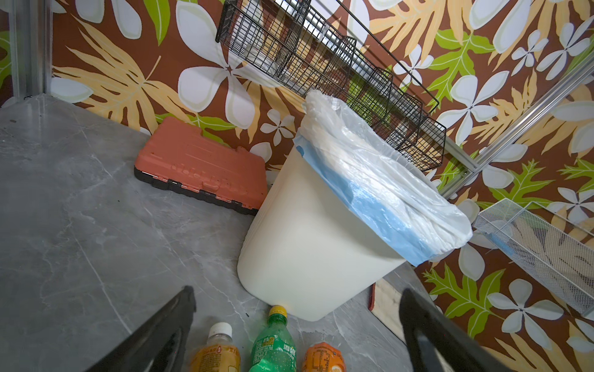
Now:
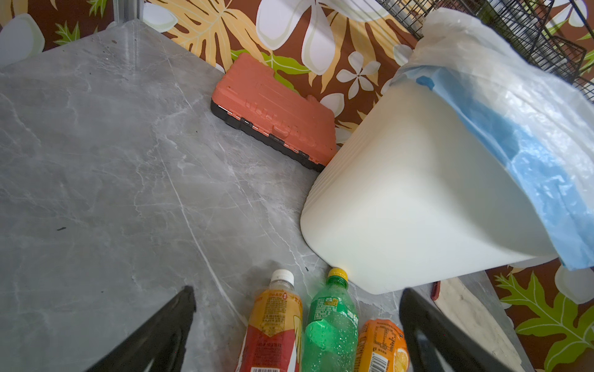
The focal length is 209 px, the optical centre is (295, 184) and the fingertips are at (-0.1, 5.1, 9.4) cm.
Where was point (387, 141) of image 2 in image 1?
[288, 192]
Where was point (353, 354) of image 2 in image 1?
out of view
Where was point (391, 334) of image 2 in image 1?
[326, 354]
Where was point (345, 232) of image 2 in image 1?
[273, 273]
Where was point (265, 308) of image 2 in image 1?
[199, 368]
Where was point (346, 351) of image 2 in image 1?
out of view
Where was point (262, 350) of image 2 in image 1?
out of view
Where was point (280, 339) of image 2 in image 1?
out of view
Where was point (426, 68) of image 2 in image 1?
[302, 138]
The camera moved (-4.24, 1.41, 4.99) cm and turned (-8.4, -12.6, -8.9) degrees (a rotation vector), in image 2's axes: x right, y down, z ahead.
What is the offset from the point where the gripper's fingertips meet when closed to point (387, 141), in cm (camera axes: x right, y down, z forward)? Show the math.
In image 1: (288, 192)
Lens distortion: small
Corrected for the turn = (288, 192) rotated by (8.4, 12.6, 8.9) degrees = (336, 164)
Shift in x = 336 - 387 = -51 px
Pixels from centre = 336 - 295 = 41 px
Depth = (focal length * move right - pixels from centre * move ahead) / shift = (209 * (-4.24) - 41 * 4.99) / (-51) = (-886.16 - 204.59) / (-51) = -1090.75 / (-51) = 21.4 cm
Right of the camera: about 9.4 cm
Down from the camera: about -4.1 cm
Offset = (right, down, depth) - fingertips = (9.4, -4.1, 21.4) - (-0.1, 5.1, 9.4) = (9.5, -9.2, 12.0) cm
Between the fingers? no
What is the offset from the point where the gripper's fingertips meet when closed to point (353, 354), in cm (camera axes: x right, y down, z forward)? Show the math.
In image 1: out of view, so can't triangulate
Estimated depth: about 22.8 cm
Right of the camera: about 6.3 cm
Down from the camera: about 17.4 cm
Offset = (right, down, depth) - fingertips = (6.3, 17.4, 22.8) - (-0.1, 5.1, 9.4) = (6.4, 12.3, 13.4) cm
Between the fingers? no
